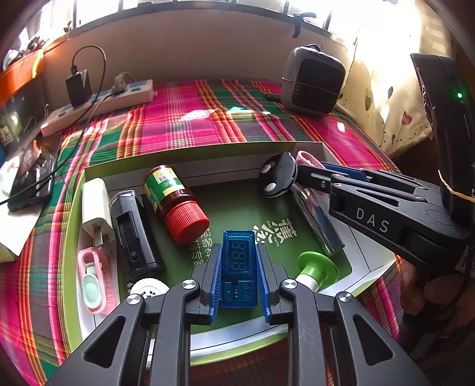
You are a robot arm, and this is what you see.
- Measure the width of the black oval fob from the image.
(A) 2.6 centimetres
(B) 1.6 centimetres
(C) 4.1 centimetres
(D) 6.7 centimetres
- C
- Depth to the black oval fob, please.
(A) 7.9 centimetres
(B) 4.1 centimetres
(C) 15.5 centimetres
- C
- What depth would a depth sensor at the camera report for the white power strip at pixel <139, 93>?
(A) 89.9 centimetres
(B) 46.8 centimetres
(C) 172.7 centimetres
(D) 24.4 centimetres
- D
